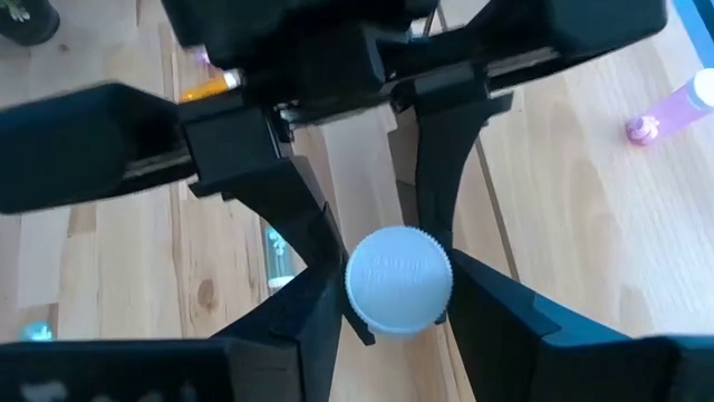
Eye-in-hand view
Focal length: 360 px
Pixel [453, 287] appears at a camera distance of 9.4cm.
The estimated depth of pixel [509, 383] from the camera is 6.9cm.
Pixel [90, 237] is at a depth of 39.4cm.
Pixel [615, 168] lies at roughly 26.7cm from the camera.
